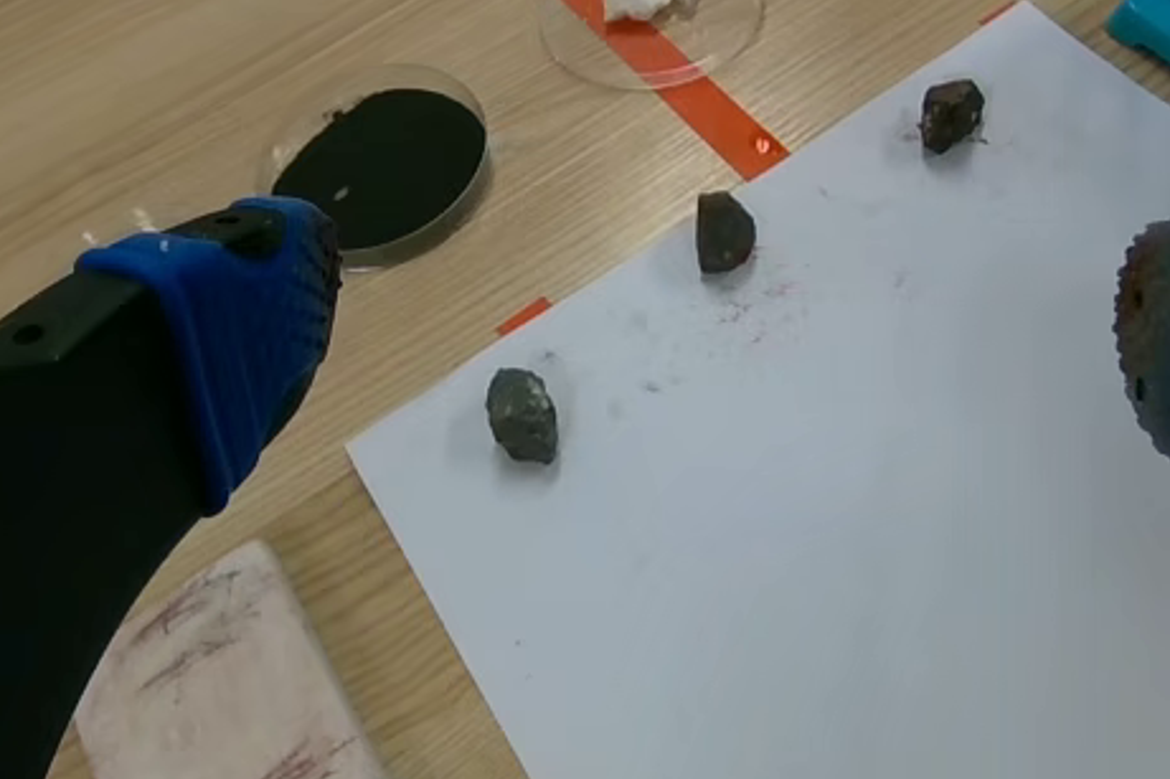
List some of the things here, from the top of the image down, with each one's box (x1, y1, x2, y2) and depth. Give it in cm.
- petri dish: [256, 63, 492, 269]; 37.6 cm
- dark rock: [919, 79, 985, 155]; 33.5 cm
- black powder: [274, 89, 487, 251]; 37.3 cm
- dark rock: [695, 193, 756, 274]; 32.1 cm
- dark rock: [485, 368, 558, 464]; 29.0 cm

